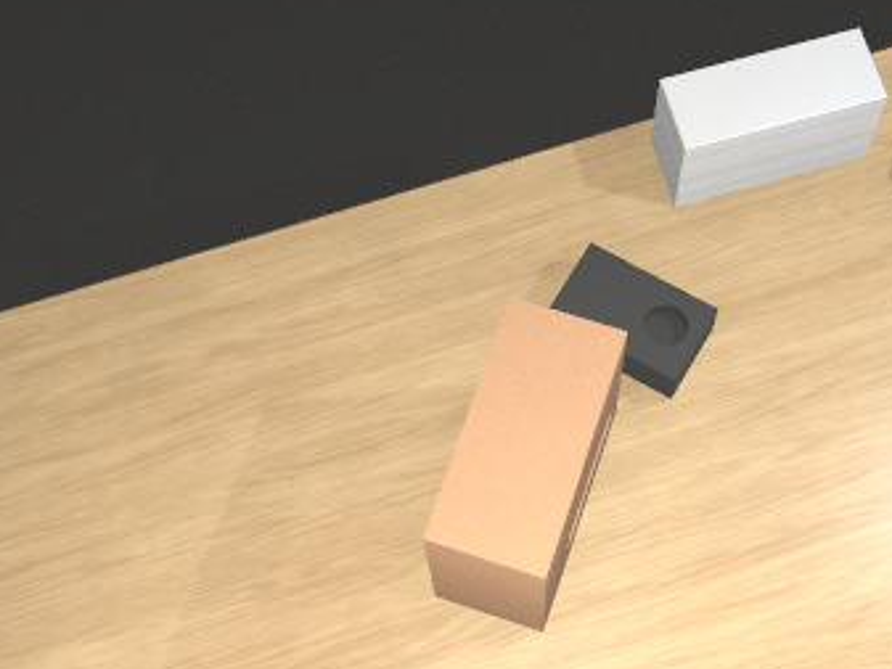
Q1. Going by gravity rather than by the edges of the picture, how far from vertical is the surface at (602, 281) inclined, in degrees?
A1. 90 degrees

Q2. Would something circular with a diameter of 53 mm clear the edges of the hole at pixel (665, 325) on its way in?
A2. nope

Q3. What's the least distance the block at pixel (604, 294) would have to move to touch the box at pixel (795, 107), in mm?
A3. 64 mm

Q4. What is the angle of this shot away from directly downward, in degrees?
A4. 22 degrees

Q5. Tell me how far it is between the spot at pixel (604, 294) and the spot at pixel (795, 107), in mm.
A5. 166 mm

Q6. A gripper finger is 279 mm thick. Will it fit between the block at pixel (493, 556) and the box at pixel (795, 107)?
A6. nope

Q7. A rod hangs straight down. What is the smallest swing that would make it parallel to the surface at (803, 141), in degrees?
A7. 0 degrees

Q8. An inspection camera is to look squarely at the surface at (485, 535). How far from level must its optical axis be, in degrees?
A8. 90 degrees

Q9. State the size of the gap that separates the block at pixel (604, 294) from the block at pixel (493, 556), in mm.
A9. 25 mm

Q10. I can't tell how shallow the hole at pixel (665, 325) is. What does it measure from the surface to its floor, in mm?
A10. 13 mm

